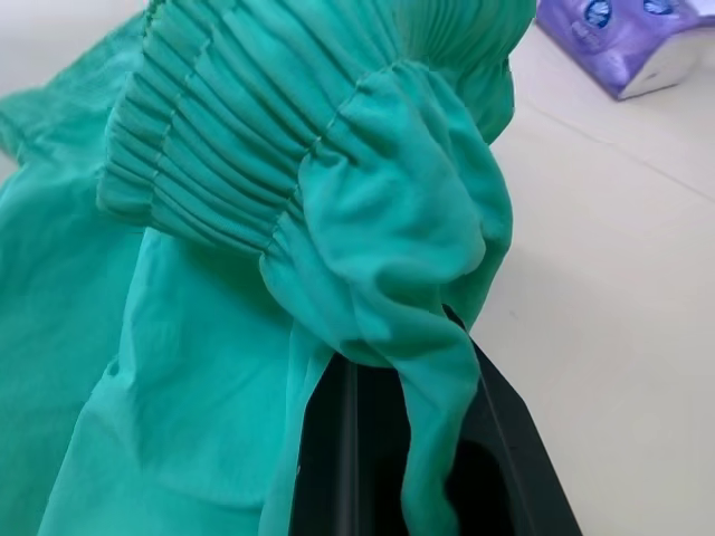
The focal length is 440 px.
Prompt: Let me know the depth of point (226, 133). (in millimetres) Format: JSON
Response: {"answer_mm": 69}

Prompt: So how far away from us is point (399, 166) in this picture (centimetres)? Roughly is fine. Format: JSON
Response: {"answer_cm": 6}

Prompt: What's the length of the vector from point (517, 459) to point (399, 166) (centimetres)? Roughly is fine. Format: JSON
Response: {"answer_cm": 4}

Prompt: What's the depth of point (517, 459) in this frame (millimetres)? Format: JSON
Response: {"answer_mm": 57}

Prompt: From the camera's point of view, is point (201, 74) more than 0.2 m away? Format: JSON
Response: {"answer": false}

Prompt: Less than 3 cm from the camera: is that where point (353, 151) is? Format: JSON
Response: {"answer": false}

